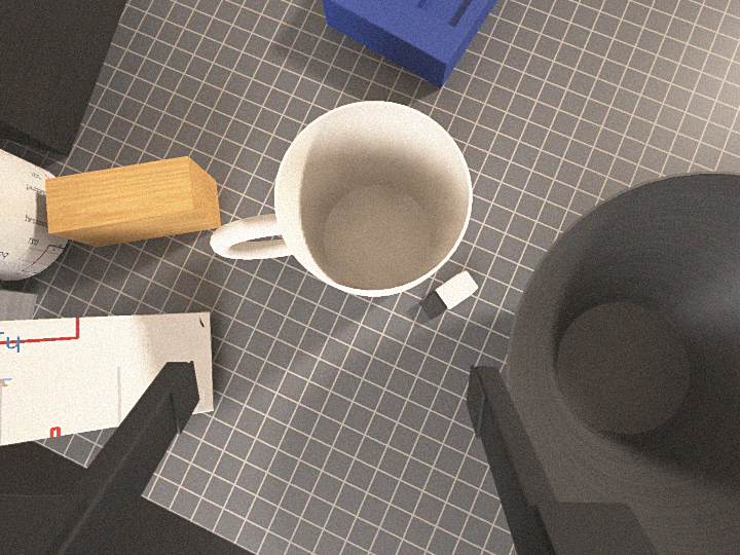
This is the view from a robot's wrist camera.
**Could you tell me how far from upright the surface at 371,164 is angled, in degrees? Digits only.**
7

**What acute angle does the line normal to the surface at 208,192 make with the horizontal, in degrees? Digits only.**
0

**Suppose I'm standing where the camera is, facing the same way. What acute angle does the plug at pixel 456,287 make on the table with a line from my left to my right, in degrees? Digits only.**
34

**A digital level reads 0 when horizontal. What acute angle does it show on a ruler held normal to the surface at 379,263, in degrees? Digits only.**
90

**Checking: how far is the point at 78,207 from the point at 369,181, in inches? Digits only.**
6.3

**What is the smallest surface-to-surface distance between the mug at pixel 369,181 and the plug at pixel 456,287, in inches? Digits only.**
0.5

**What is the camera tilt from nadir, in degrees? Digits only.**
7

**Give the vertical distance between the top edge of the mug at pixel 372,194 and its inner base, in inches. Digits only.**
3.4

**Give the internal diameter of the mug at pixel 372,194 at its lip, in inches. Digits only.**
3.2

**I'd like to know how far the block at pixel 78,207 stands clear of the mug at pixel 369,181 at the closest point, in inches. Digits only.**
1.0

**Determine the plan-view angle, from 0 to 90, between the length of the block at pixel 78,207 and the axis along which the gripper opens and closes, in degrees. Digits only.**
9

